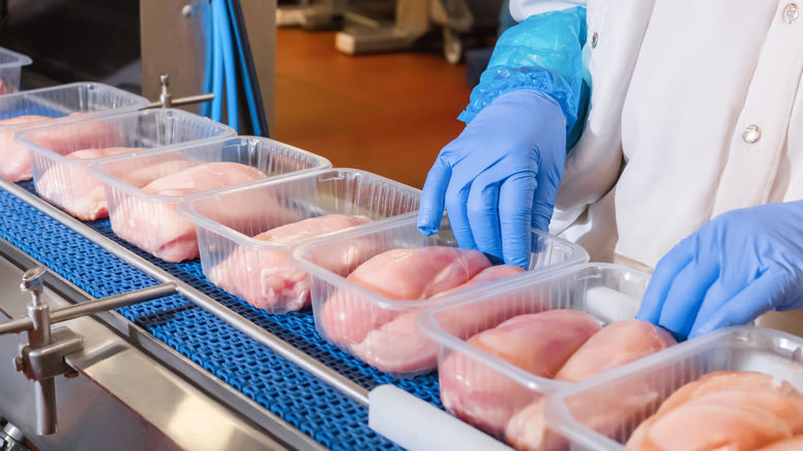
- nearer the camera? the raw chicken breast at (419, 347) or the blue disposable sleeve cover at (537, 64)
- Checking the raw chicken breast at (419, 347) against the blue disposable sleeve cover at (537, 64), the one with less depth is the raw chicken breast.
- how wide the blue latex glove at (498, 176) is? I need it in centimetres. Roughly is fine.
- Edge to edge, the blue latex glove at (498, 176) spans 10 cm.
- How wide must the gripper open to fit around the blue disposable sleeve cover at (537, 64)? I need it in centimetres. Roughly is fine.
- For the blue disposable sleeve cover at (537, 64), the width is 14 cm.
- Whats the length of the clear plastic tray at (387, 309)
I need it in centimetres. Roughly is fine.
- Taking its longest dimension, the clear plastic tray at (387, 309) measures about 21 cm.
- Depth estimate for the clear plastic tray at (387, 309), please. I need it in centimetres. Roughly is fine.
- From the viewpoint of this photo, the clear plastic tray at (387, 309) is 87 cm away.
